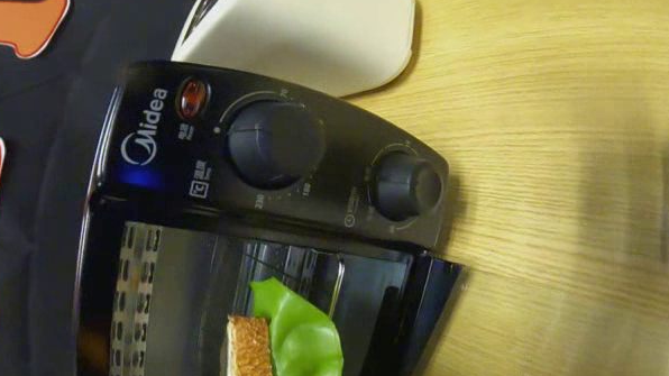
Does the spot at pixel 500,263 or the spot at pixel 329,369 sit farther from the camera? the spot at pixel 500,263
Please tell me the depth of the spot at pixel 163,25 as seen from the camera. I need it in centimeters. roughly 53 cm
How far are the spot at pixel 329,369 and the spot at pixel 558,339 from each other? I need it in centimeters. roughly 12 cm
Depth estimate for the spot at pixel 106,14, please. I need it in centimeters. roughly 47 cm
I wonder if the spot at pixel 176,19 is further away from the camera than the spot at pixel 514,129. yep
I want to know how far the spot at pixel 558,339 is from the camera. I need it in centimeters. roughly 15 cm
